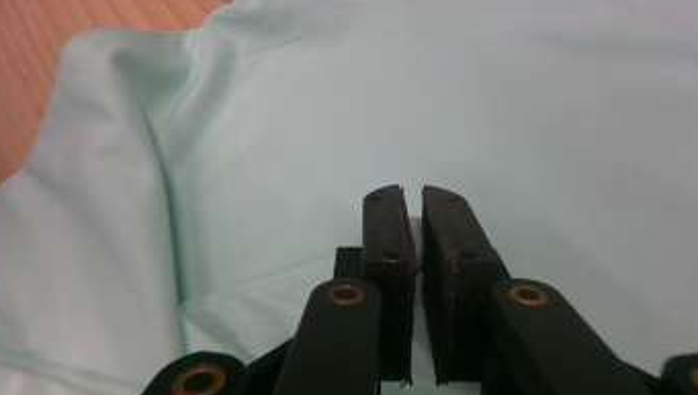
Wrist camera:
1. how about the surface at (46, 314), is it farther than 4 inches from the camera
yes
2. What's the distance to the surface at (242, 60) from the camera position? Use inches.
roughly 6.7 inches
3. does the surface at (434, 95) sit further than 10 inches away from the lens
no
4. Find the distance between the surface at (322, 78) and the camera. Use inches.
roughly 6.4 inches
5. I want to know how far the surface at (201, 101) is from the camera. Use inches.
roughly 6.5 inches
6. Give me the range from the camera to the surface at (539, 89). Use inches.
roughly 5.8 inches
